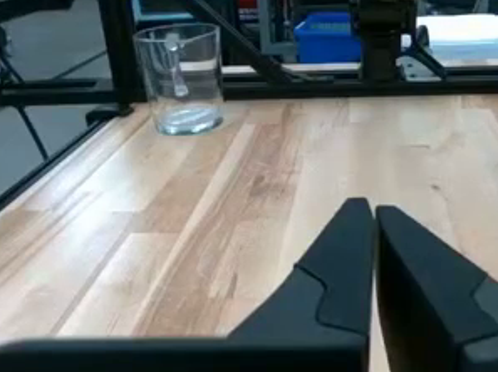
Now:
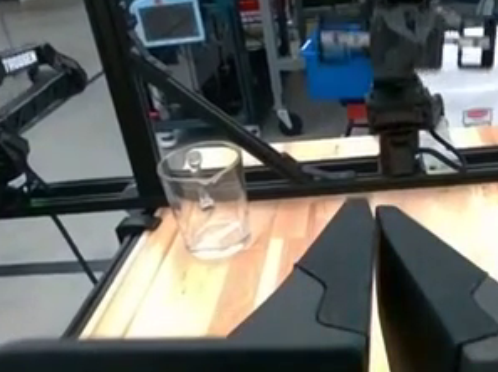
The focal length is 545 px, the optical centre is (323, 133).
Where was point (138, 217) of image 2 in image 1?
[111, 105]
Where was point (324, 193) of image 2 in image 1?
[301, 96]
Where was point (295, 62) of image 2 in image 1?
[289, 48]
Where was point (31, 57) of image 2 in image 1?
out of view
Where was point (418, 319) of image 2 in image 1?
on the gripper
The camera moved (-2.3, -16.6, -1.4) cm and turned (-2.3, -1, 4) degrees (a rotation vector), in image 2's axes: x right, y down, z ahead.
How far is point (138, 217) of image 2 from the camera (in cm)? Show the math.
In image 1: (111, 105)
Lens distortion: small
Corrected for the turn = (111, 105) rotated by (2.3, 1, -4) degrees = (119, 98)
Disparity in y = 98 - 217 = -119 px
Pixels from centre = 98 - 133 = -35 px
Depth = (focal length * move down - pixels from centre * move ahead) / disparity = (545 * (-16.6) - (-35) * (-1.4)) / (-119) = (-9047 - 49) / (-119) = -9096 / (-119) = 76.4 cm
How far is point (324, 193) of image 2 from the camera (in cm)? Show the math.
In image 1: (301, 96)
Lens distortion: small
Corrected for the turn = (301, 96) rotated by (2.3, 1, -4) degrees = (307, 75)
Disparity in y = 75 - 193 = -118 px
Pixels from centre = 75 - 133 = -58 px
Depth = (focal length * move down - pixels from centre * move ahead) / disparity = (545 * (-16.6) - (-58) * (-1.4)) / (-118) = (-9047 - 81.2) / (-118) = -9128.2 / (-118) = 77.4 cm
